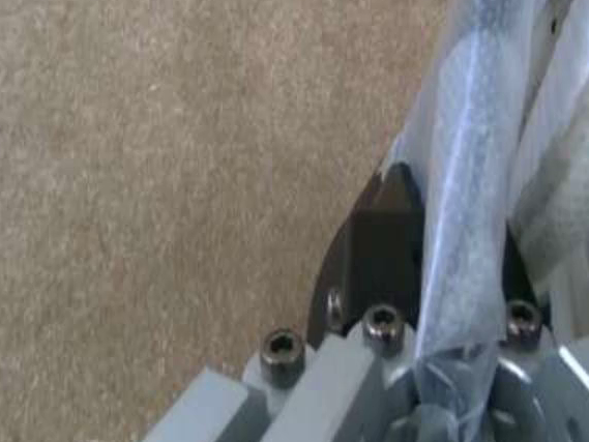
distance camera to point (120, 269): 384 mm.
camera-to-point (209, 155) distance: 421 mm.
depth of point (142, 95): 437 mm.
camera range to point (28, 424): 345 mm.
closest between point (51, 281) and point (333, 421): Point (333, 421).
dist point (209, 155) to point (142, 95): 70 mm.
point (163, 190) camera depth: 408 mm.
